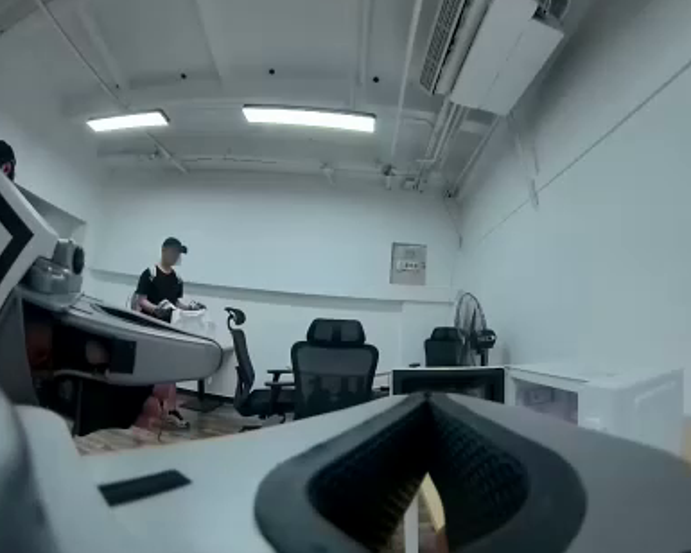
How far into the scene is the spot at (503, 284), counting from the camera?
A: 29 feet
B: 14 feet
C: 7 feet
Answer:
C: 7 feet
Estimate the camera's range to the spot at (589, 151).
A: 3 feet
B: 2 feet
Answer:
A: 3 feet
What's the depth to the spot at (462, 343)?
A: 13 feet
B: 4 feet
C: 7 feet
Answer:
C: 7 feet
How far away from the viewer does the spot at (288, 298) sit?
A: 21 feet
B: 11 feet
Answer:
B: 11 feet
Give the depth of the spot at (481, 288) relative to the camera.
A: 8 feet
B: 21 feet
C: 13 feet
Answer:
A: 8 feet
Please tell me the depth of the spot at (376, 176) as seen from the camera.
A: 20 feet
B: 6 feet
C: 11 feet
D: 4 feet
Answer:
C: 11 feet
